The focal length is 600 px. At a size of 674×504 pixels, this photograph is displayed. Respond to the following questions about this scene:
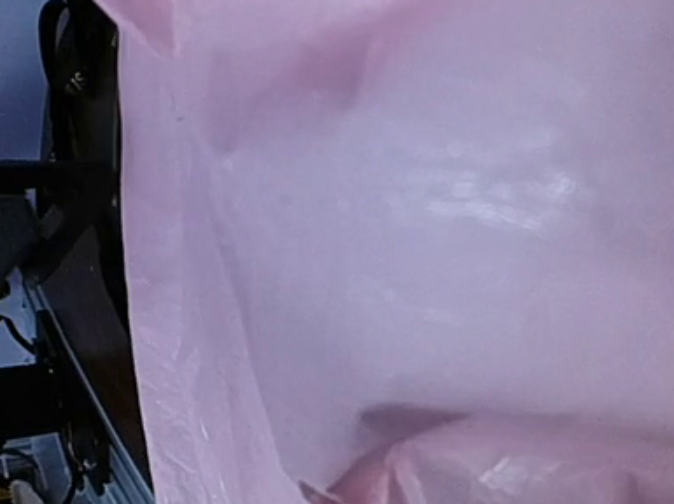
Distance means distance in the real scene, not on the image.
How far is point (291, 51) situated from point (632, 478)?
146 millimetres

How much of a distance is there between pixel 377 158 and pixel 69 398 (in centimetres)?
41.9

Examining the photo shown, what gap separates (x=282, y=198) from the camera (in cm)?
17.4

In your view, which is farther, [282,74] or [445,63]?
[282,74]

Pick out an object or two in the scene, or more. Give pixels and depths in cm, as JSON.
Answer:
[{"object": "paper", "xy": [522, 193], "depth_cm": 13.0}]

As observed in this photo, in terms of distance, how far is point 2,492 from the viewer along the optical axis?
0.79m

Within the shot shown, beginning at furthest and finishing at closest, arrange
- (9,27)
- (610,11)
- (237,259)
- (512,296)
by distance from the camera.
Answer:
(9,27) → (237,259) → (512,296) → (610,11)

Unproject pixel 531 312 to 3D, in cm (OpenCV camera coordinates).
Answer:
(4.4, 1.4, 12.9)

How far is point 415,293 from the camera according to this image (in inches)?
5.82

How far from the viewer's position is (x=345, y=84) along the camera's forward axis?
0.16 m

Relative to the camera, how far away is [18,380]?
45.0cm

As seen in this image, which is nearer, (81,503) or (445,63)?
(445,63)

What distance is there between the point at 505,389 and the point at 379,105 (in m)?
0.08

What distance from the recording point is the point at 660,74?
0.344 ft

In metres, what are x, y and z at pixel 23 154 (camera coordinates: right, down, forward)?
(-0.338, -0.100, 0.573)

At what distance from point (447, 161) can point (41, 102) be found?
55.4 centimetres

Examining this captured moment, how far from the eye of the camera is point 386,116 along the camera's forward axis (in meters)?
0.15

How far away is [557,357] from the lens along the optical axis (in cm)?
12.4
